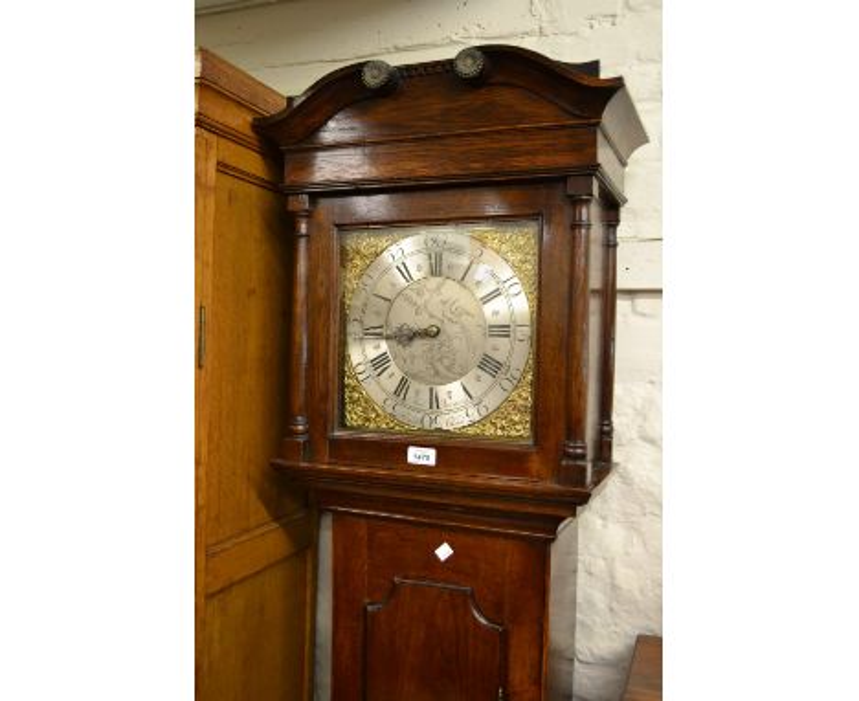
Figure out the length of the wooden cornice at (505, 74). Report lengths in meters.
approximately 0.512 meters
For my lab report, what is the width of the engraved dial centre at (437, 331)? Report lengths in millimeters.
approximately 157 millimeters
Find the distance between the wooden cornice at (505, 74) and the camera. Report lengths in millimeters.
approximately 1495 millimeters
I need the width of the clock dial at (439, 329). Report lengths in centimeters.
approximately 30.0 centimeters
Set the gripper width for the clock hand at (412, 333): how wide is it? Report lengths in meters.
approximately 0.026 meters
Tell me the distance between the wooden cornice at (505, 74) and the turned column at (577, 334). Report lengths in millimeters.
approximately 377 millimeters
